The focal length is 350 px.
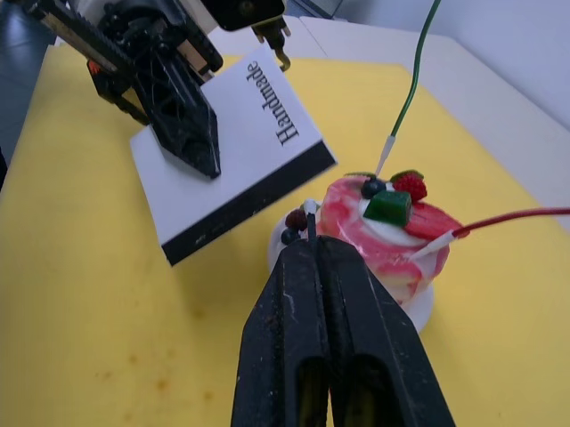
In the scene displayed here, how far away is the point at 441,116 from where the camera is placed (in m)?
0.461

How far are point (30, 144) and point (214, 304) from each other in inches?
7.82

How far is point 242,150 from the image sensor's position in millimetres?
151

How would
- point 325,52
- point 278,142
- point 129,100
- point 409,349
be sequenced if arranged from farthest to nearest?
1. point 325,52
2. point 129,100
3. point 278,142
4. point 409,349

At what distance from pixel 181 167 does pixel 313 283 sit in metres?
0.110

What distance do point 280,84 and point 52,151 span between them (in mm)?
211

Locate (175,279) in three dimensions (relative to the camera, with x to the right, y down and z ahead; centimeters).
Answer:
(-6.9, 4.1, 21.6)

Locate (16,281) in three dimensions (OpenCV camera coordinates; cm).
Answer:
(-15.5, 3.9, 19.7)

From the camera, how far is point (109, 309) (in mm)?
197

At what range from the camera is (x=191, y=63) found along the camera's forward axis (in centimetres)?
18.5

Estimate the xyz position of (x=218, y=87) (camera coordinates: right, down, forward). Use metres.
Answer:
(-0.032, -0.060, 0.164)

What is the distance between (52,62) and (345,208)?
13.47 inches

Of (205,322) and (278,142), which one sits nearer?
(278,142)

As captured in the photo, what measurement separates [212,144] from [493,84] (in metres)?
0.662

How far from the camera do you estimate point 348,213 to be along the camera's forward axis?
19.5 cm

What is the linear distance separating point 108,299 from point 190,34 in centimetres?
15.3

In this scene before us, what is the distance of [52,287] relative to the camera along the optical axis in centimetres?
19.8

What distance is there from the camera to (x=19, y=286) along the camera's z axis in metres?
0.195

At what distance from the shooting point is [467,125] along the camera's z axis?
47.8cm

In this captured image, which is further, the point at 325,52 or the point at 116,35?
the point at 325,52

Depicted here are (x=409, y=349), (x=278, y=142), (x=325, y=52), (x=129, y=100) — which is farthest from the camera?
(x=325, y=52)

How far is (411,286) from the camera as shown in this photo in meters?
0.185

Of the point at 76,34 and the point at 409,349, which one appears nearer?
the point at 409,349
